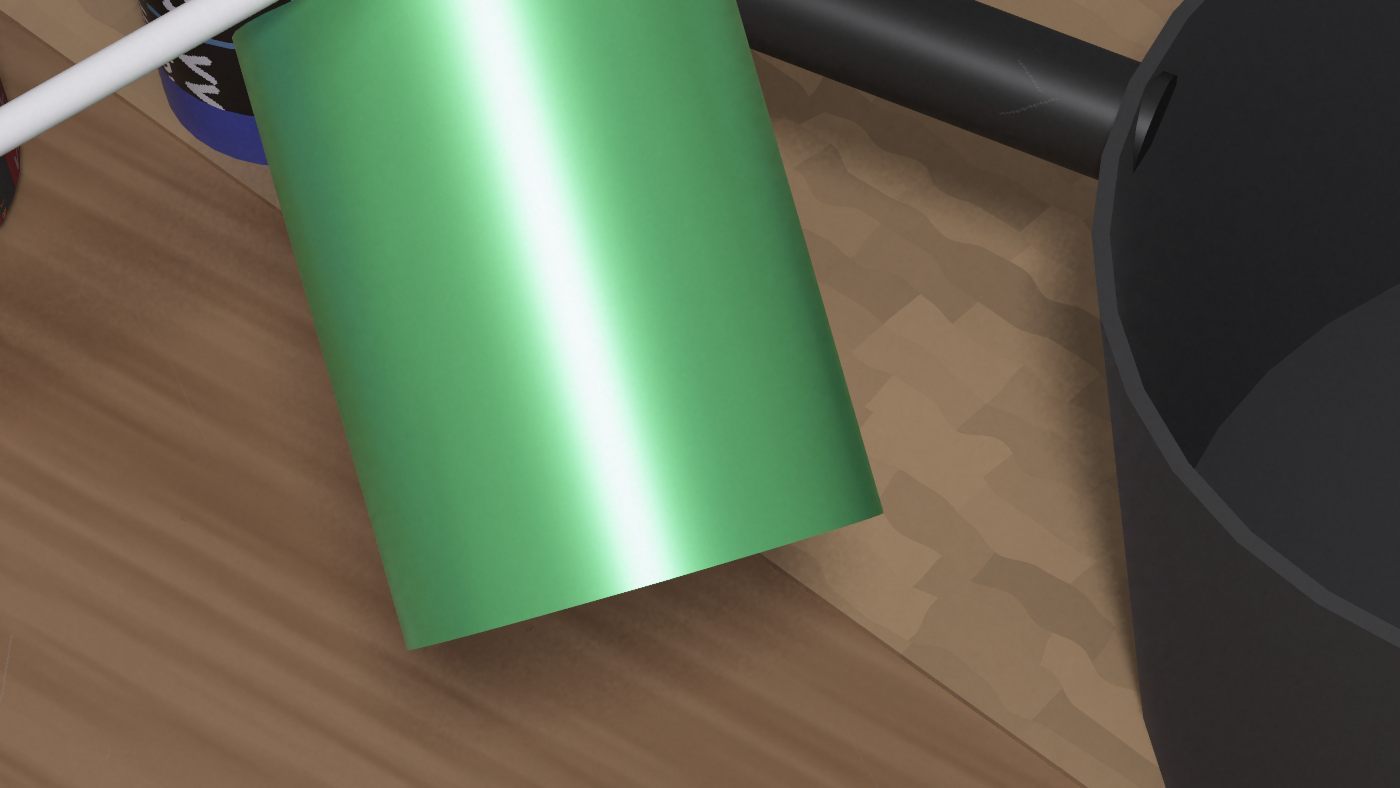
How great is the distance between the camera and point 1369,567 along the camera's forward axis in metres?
0.891

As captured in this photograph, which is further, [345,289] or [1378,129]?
[1378,129]

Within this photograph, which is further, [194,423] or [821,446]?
[194,423]

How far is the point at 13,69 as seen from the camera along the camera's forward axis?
101.7 cm

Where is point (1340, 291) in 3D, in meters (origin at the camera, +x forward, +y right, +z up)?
(0.924, 0.122, 0.020)

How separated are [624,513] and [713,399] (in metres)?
0.020

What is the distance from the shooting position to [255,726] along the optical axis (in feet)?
2.961

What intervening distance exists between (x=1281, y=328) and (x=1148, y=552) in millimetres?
120

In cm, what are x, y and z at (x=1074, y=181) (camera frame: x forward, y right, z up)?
(96.4, 7.4, 4.2)

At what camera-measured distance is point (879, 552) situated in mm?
910

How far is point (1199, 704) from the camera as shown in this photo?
81.8 centimetres

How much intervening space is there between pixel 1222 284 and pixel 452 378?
254 millimetres

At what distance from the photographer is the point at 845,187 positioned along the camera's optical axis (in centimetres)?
96.9

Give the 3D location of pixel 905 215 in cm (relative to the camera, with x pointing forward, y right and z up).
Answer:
(96.3, 4.1, 3.5)

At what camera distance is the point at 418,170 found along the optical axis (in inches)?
26.38

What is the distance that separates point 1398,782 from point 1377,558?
12.3 cm

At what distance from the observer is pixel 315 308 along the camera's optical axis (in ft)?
2.273

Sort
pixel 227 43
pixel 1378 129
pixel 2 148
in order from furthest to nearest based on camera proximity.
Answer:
1. pixel 227 43
2. pixel 1378 129
3. pixel 2 148

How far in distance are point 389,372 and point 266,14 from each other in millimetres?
54

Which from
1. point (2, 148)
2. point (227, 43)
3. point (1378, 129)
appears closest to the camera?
point (2, 148)

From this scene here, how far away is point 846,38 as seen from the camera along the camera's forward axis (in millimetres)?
831

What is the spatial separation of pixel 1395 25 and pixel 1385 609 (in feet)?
0.349

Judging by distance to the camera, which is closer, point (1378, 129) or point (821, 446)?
point (821, 446)
